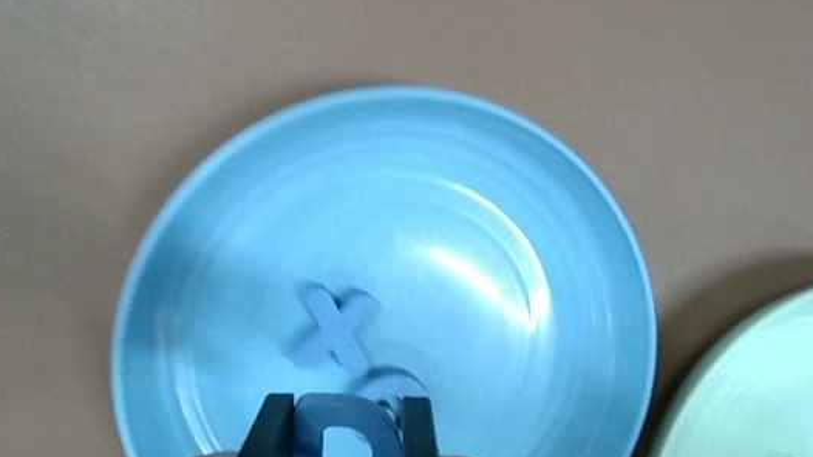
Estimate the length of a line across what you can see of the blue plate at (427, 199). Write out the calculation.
Physical size ≈ 18.5 cm
Edges: (125, 286), (650, 295)
Apparent size = √((650 − 125)² + (295 − 286)²) = 525 px
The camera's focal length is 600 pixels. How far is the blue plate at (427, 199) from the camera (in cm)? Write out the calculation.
Depth = focal length × physical size / apparent size = 600 × 18.5 / 525 = 21.1 cm
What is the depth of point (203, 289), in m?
0.216
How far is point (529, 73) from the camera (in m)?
0.235
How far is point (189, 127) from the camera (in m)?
0.217
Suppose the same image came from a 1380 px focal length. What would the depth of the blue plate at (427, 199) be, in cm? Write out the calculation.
Depth = focal length × physical size / apparent size = 1380 × 18.5 / 525 = 48.6 cm
